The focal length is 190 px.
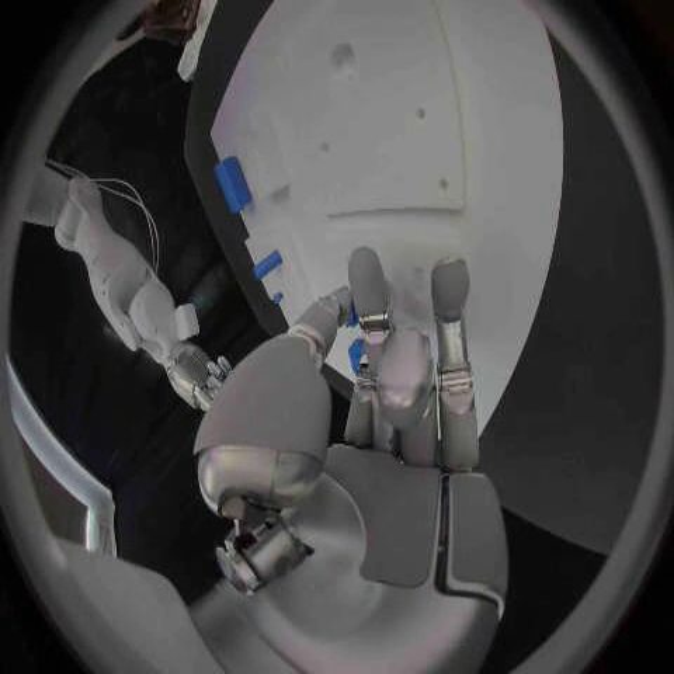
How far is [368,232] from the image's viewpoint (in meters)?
0.131

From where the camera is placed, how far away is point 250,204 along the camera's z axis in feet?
0.741

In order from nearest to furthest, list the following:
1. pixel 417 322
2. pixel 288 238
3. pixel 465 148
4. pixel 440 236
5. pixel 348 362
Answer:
pixel 465 148, pixel 440 236, pixel 417 322, pixel 288 238, pixel 348 362

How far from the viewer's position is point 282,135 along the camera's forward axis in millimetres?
122

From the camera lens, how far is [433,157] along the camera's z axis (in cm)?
7.4

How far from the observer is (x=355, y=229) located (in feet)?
0.451

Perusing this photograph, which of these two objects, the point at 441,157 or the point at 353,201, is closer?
the point at 441,157

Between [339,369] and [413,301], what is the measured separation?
0.707 ft

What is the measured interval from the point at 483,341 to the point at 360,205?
11.6 cm

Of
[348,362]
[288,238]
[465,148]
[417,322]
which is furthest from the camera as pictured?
[348,362]

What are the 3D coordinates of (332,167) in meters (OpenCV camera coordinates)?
(-0.006, -0.097, 0.115)

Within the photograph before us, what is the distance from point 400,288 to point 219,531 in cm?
93.5

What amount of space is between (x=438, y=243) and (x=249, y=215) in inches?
10.36

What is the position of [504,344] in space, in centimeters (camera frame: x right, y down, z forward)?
(11.2, 0.2, 10.3)

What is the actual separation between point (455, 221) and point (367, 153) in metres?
0.061

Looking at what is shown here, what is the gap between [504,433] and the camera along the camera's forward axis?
146 mm

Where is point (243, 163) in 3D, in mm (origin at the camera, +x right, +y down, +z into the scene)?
(-121, -175, 181)

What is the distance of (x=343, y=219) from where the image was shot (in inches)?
5.51

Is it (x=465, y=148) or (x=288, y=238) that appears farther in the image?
(x=288, y=238)

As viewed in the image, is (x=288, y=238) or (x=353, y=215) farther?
(x=288, y=238)

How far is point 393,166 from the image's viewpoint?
3.54 inches

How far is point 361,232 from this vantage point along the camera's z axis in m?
0.135

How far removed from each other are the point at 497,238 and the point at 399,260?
0.066 m
